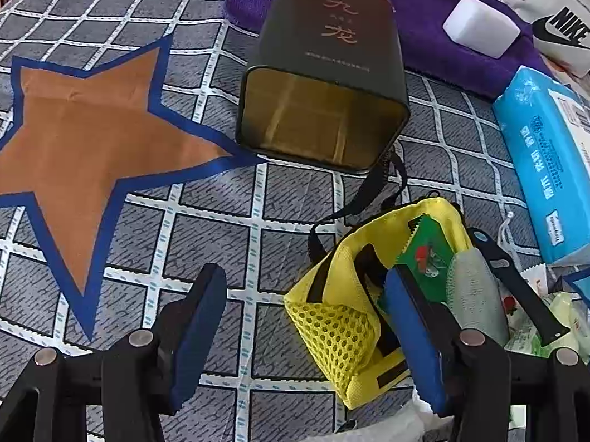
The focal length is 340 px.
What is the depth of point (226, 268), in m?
0.151
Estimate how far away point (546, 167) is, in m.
0.209
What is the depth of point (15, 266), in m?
0.118
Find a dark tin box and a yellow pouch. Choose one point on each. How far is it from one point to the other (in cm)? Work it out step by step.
Dark tin box: at (322, 89), depth ≈ 14.9 cm
Yellow pouch: at (346, 333), depth ≈ 12.0 cm
Difference across the image ≈ 9.9 cm
Depth difference = 14.9 - 12.0 = 2.9 cm
Straight-line distance = √(difference across the image² + depth difference²) = √(9.9² + 2.9²) = 10.3 cm
